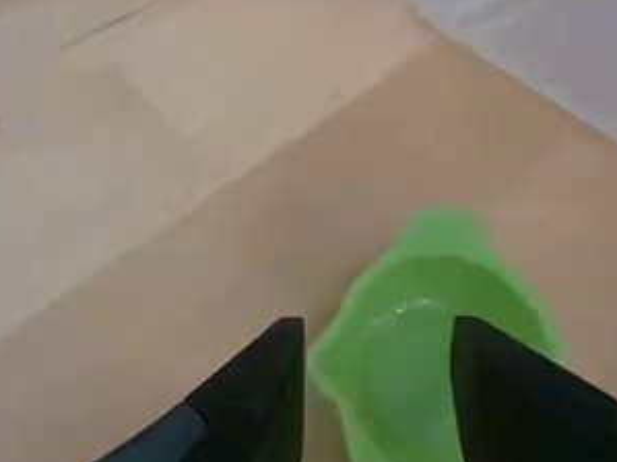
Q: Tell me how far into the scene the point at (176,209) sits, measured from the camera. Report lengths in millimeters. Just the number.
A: 159
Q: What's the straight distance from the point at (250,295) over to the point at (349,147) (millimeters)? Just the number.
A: 49
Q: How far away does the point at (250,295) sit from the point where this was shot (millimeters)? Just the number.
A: 157
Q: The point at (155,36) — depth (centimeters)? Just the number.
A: 17.4
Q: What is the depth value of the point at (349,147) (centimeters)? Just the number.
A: 17.7
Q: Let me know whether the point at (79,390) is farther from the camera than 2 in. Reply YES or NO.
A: YES
